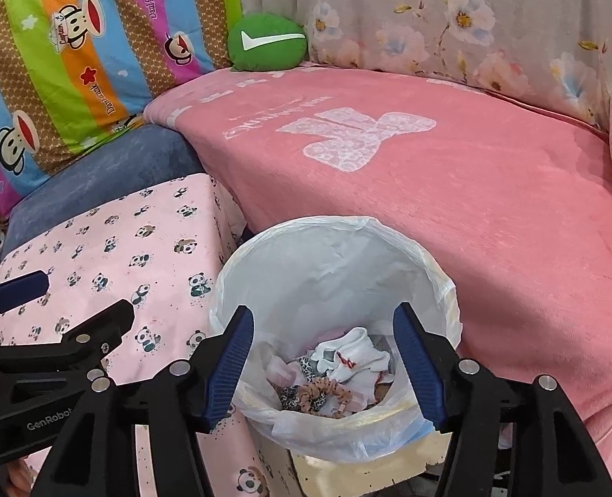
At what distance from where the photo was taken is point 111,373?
0.236 metres

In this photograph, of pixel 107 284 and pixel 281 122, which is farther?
pixel 281 122

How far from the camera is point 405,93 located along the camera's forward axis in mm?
628

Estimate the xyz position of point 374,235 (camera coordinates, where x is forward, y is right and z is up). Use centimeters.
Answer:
(33.3, 8.0, 1.5)

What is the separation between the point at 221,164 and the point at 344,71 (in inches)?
23.78

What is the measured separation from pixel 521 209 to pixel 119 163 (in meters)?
0.941

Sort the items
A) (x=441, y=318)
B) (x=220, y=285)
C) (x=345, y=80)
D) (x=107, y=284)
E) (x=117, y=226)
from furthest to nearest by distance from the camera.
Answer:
(x=345, y=80) → (x=117, y=226) → (x=107, y=284) → (x=220, y=285) → (x=441, y=318)

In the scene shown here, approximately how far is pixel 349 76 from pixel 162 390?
3.191 feet

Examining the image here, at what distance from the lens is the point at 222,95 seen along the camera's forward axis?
2.571 ft

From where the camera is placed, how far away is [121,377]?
233mm

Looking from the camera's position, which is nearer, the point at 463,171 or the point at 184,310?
the point at 184,310

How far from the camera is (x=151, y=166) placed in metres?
0.714

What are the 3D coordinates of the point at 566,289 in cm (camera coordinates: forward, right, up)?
(20.2, 26.4, -4.5)

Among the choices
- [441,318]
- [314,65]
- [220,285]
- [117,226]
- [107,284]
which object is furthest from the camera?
[314,65]

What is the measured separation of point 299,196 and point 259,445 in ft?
1.077

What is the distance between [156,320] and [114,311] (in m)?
0.183

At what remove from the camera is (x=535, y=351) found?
0.215m

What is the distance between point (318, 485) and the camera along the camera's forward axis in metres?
0.322

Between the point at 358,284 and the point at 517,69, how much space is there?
74.3 centimetres

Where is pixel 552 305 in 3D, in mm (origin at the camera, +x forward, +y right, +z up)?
(200, 238, -58)

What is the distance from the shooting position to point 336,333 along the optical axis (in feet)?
1.444

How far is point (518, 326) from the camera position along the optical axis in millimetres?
228

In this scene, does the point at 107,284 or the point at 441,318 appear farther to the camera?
the point at 107,284
